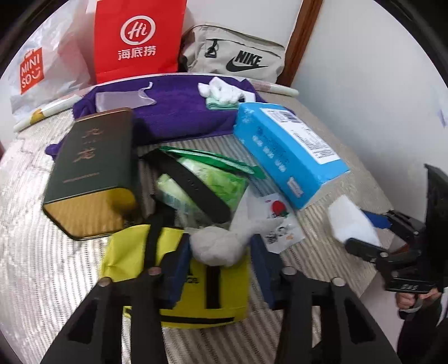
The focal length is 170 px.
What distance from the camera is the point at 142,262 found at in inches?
4.07

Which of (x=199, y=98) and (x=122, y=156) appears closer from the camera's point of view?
(x=122, y=156)

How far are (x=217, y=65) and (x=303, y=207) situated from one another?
42.6 centimetres

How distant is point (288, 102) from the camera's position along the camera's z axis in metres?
0.457

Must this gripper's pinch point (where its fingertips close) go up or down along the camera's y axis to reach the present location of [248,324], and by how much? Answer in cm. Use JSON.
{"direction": "down", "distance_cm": 7.5}

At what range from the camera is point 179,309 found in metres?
0.099

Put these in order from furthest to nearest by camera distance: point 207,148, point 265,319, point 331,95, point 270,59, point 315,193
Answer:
point 331,95
point 270,59
point 207,148
point 315,193
point 265,319

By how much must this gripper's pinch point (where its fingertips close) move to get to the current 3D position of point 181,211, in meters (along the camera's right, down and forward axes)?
(-0.038, -0.017, 0.033)

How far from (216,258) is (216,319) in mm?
51

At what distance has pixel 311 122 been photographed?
1.313 ft

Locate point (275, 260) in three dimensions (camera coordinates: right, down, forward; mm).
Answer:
(29, 35, 84)

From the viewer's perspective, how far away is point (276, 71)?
1.436 feet

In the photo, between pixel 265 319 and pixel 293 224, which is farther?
pixel 293 224

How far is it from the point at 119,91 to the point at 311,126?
0.468 metres

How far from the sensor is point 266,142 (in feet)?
0.662

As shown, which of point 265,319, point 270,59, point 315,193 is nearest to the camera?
point 265,319

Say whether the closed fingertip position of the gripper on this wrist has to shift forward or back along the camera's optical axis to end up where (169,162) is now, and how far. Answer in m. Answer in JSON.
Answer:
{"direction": "forward", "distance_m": 0.039}

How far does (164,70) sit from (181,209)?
417 millimetres

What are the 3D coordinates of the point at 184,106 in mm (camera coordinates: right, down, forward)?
(-67, -161, 281)

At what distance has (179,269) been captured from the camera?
0.079 meters

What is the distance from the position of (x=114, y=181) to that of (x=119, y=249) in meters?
0.047

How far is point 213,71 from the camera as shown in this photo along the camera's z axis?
1.256 ft

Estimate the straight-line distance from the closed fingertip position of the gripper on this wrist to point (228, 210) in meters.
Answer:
0.024

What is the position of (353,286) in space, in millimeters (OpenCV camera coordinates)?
(169, 117, 146)

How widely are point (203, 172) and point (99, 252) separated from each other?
0.412 feet

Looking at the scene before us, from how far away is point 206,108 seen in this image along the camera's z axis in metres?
0.288

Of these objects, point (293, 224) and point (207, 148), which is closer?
point (293, 224)
